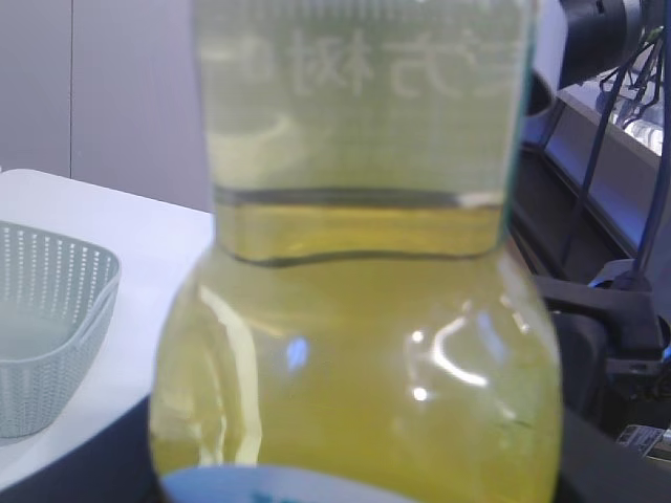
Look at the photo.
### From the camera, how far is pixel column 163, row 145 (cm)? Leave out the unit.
118.3

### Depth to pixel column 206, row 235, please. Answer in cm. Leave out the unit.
67.3

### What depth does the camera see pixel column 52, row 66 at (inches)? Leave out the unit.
42.7

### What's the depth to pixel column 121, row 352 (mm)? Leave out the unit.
473

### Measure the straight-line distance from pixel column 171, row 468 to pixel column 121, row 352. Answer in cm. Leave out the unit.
44.6

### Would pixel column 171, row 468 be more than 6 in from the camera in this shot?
no

